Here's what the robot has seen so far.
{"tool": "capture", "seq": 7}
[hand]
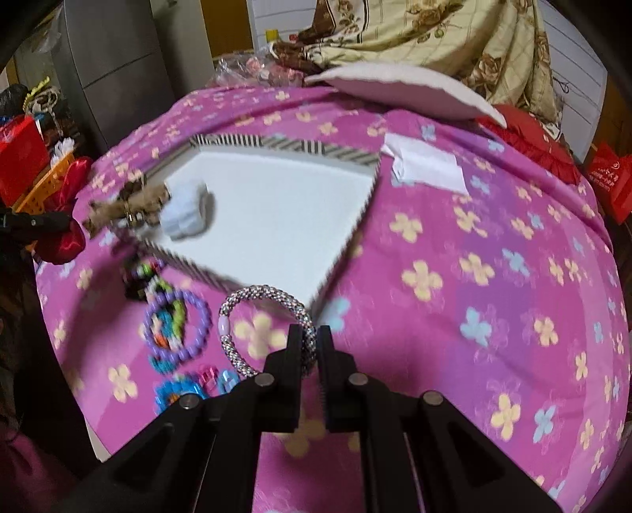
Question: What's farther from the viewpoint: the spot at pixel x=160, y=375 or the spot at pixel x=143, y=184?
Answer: The spot at pixel x=143, y=184.

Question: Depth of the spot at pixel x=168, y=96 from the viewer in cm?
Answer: 105.6 centimetres.

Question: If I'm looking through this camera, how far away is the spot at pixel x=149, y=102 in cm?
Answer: 95.7 centimetres.

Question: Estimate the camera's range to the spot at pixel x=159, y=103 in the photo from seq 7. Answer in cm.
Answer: 103.0 centimetres.

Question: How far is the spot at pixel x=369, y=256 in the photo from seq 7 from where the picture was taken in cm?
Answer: 22.6 centimetres.

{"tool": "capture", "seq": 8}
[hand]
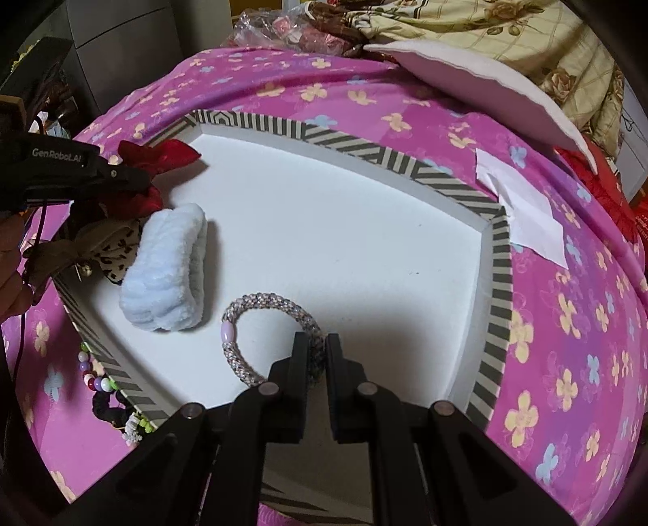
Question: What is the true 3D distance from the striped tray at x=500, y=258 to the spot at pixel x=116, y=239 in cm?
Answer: 27.0 centimetres.

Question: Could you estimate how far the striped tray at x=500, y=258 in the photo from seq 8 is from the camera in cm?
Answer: 13.5 centimetres.

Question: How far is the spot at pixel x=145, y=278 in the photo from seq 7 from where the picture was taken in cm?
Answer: 21.9 centimetres.

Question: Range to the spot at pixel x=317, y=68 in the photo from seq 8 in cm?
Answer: 36.4 centimetres.

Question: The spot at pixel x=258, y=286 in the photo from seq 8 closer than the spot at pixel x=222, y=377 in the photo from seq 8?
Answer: No.

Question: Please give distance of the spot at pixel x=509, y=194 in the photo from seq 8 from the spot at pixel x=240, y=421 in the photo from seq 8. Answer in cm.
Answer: 28.4 centimetres.

